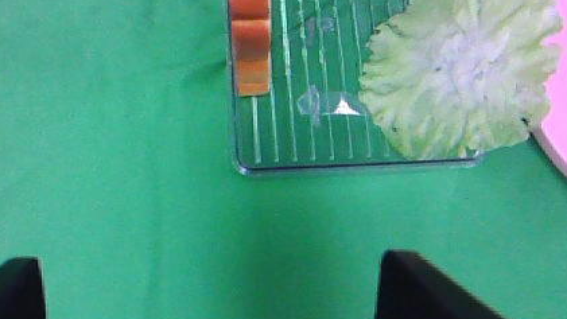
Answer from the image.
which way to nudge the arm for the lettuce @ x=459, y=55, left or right right
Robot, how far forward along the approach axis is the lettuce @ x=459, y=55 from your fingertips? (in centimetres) approx. 25.0 centimetres
